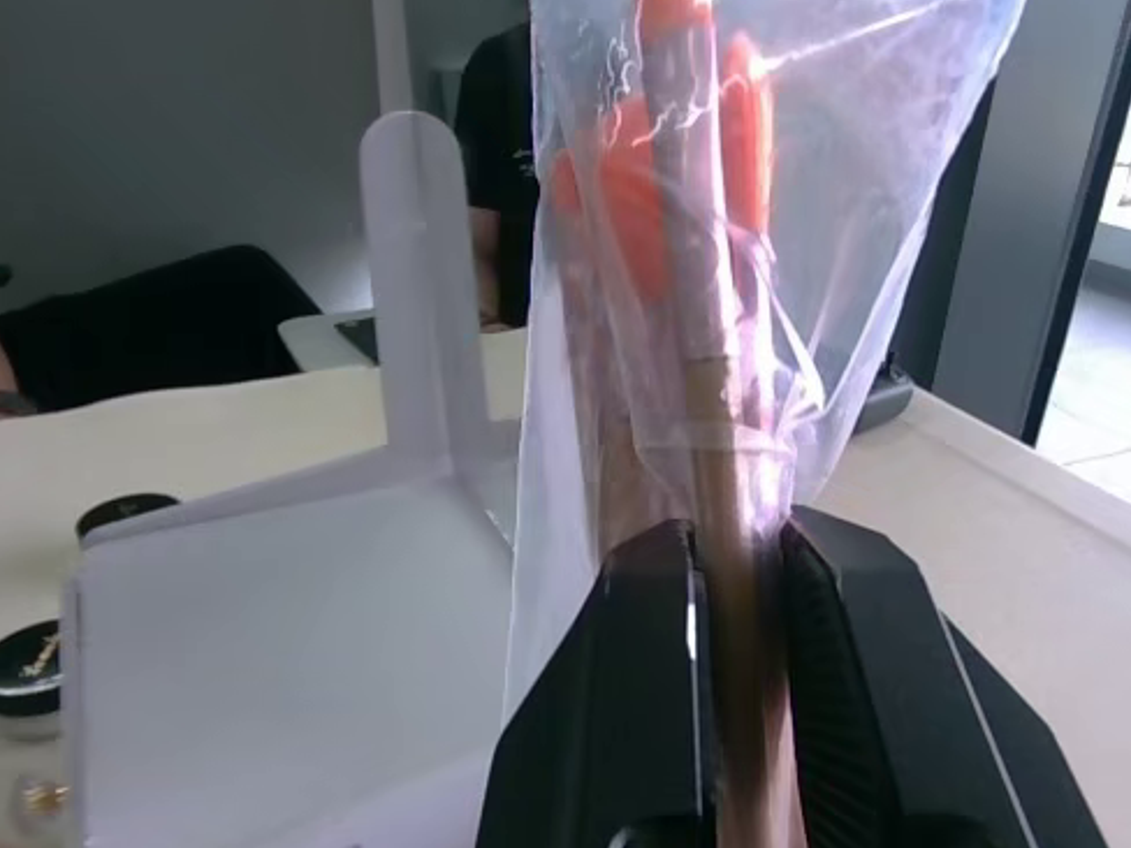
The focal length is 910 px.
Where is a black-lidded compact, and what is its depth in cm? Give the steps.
Location: (17, 677)
Opposite edges: (17, 631), (17, 740)
Span in the image = 740 - 631 = 109 px
True span ~ 4.6 cm
Distance = focal length * true span / span in the image = 910 * 4.6 / 109 = 38.4 cm
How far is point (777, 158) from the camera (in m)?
0.108
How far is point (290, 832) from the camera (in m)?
0.200
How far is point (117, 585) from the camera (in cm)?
27.6
